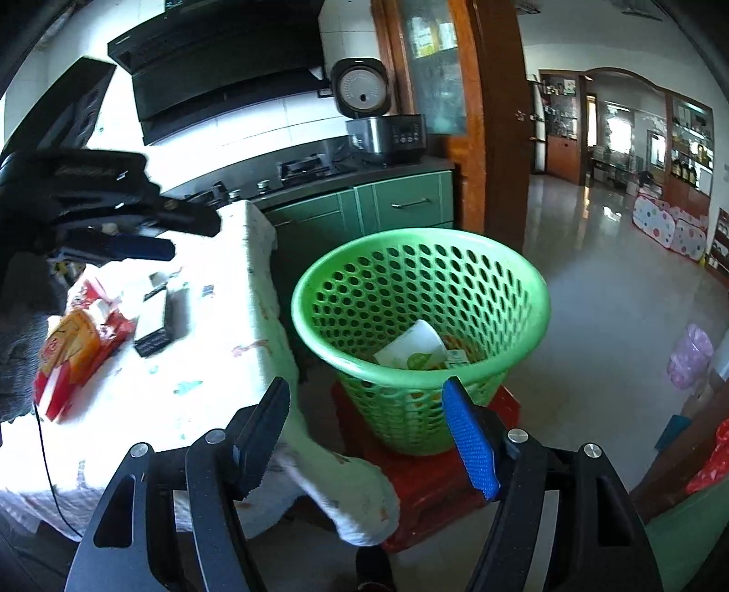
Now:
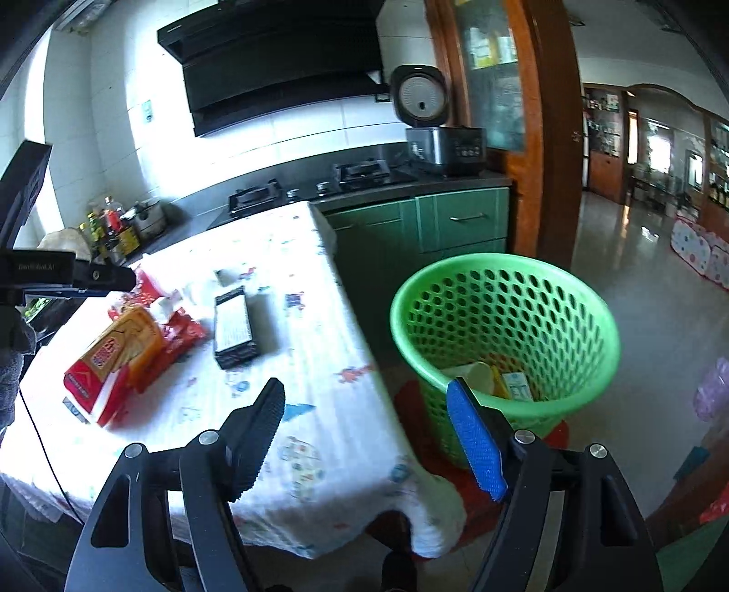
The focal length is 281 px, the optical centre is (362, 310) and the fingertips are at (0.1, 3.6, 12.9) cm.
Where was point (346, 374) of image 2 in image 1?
[235, 351]
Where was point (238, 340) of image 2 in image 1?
[153, 329]
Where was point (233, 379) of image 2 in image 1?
[148, 365]
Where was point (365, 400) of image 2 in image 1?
[247, 372]
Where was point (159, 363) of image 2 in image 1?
[96, 358]
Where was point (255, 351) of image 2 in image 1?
[166, 337]
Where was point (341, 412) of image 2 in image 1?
[224, 385]
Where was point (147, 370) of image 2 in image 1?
[87, 365]
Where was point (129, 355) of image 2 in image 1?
[70, 352]
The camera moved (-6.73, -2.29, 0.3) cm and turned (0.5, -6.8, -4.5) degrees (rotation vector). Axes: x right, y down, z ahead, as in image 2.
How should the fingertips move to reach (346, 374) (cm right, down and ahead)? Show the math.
In image 1: (235, 351)
Lens distortion: too large to triangulate
Estimated depth ≈ 21.9 cm
Right of the camera = (x - centre x) * depth / focal length = (346 - 362) * 21.9 / 281 = -1.2 cm
Down from the camera = (y - centre y) * depth / focal length = (374 - 310) * 21.9 / 281 = 5.0 cm
From the fingertips = (right, down, depth) - fingertips = (-1.2, 5.0, 21.9) - (0.1, 3.6, 12.9) = (-1.3, 1.4, 9.0) cm
Is that point where the fingertips would close? no
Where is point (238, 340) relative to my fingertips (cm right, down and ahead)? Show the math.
In image 1: (153, 329)
Lens distortion: too large to triangulate
Estimated depth ≈ 24.4 cm
Right of the camera ≈ -11.6 cm
Down from the camera ≈ 2.8 cm
From the fingertips = (right, down, depth) - fingertips = (-11.6, 2.8, 24.4) - (0.1, 3.6, 12.9) = (-11.7, -0.8, 11.5) cm
Is that point where the fingertips would close? no
